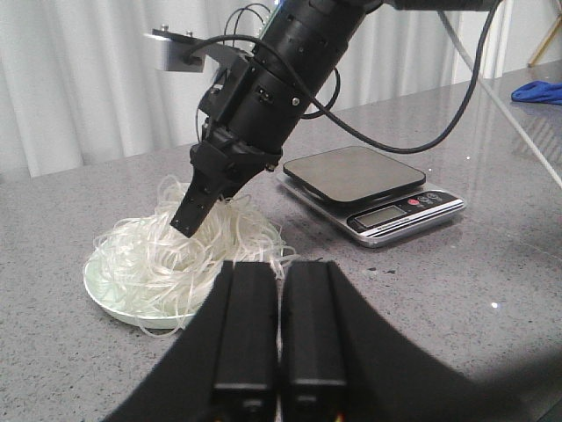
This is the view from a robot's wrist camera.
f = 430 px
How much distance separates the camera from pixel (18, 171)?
68.9 cm
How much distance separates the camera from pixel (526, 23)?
115.3 cm
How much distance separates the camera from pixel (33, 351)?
34.0 cm
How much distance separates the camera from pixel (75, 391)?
30.2 cm
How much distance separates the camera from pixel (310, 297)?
9.8 cm
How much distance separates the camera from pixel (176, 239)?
35.7 cm
